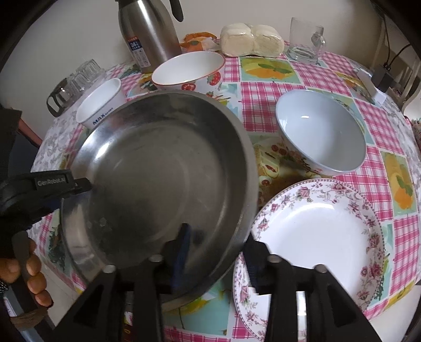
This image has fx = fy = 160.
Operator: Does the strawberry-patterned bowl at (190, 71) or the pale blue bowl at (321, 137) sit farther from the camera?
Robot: The strawberry-patterned bowl
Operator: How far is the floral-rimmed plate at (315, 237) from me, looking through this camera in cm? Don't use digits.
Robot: Fourteen centimetres
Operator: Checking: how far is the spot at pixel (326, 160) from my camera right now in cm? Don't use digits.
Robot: Fifteen centimetres
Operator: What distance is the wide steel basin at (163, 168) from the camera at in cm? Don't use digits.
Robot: Sixteen centimetres
